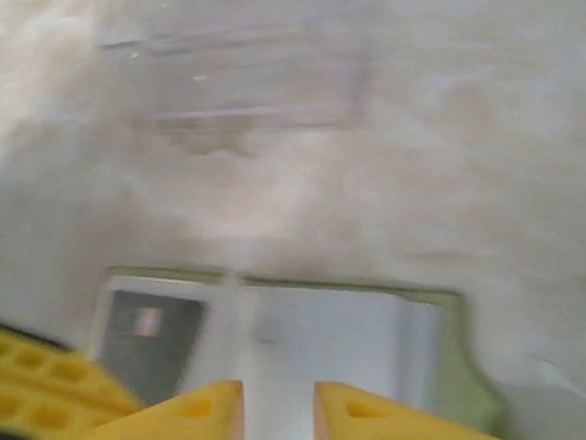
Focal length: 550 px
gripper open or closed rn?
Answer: Open, gap between the fingertips
In the image from the wrist camera, what shift lines the gripper up on the point at <235, 42>? (Unit: centimetres)
Answer: 1.9 cm left and 2.8 cm up, roughly.
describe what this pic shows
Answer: A blurry wrist-cam view of yellow gripper fingers over a green-edged item with a dark panel and a pale panel, with a clear plastic item further back on a pale mottled surface.
Tell me how much farther the gripper must advance to line up with the point at <235, 42>. (Unit: centimetres)
Answer: 19.4 cm in the pointing direction.
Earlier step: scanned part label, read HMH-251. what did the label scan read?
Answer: HMH-251
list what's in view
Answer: Yellow gripper fingers, a green-edged tray or board with a dark panel and a pale panel, a clear plastic item, and a pale mottled surface.
